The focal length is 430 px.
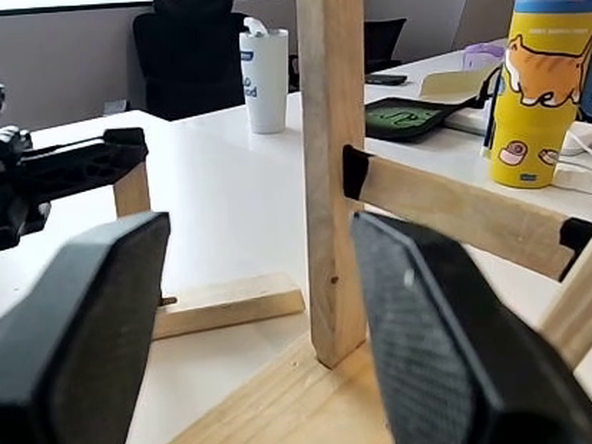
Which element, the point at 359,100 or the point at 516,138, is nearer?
the point at 359,100

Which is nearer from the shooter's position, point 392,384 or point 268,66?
point 392,384

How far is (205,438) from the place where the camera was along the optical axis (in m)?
0.218

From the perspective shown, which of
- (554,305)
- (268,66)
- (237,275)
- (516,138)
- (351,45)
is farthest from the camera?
(268,66)

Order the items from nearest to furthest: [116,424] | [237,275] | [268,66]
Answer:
[116,424] < [237,275] < [268,66]

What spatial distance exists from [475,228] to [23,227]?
24.8cm

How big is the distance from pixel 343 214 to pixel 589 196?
1.372 feet

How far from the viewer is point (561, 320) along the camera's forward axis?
6.79 inches

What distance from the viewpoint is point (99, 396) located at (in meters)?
0.066

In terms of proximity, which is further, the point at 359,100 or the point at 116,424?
the point at 359,100

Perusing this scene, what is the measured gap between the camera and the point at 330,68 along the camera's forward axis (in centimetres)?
22.0

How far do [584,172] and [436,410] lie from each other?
0.587 meters

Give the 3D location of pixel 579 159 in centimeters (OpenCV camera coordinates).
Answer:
(37.5, -8.4, 62.5)

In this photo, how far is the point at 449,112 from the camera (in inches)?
30.02

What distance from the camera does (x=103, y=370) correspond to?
0.222 feet

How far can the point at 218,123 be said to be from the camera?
0.852 meters

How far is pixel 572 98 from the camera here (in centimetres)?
49.9

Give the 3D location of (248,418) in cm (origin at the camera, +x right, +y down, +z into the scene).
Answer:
(-2.5, 10.3, 23.0)

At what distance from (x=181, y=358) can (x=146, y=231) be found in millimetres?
235

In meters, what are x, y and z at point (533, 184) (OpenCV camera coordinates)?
(0.278, -0.046, 0.549)

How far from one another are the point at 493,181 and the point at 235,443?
48.3 centimetres

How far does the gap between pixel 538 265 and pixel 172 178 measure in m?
0.499

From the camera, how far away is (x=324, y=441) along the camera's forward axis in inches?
8.66
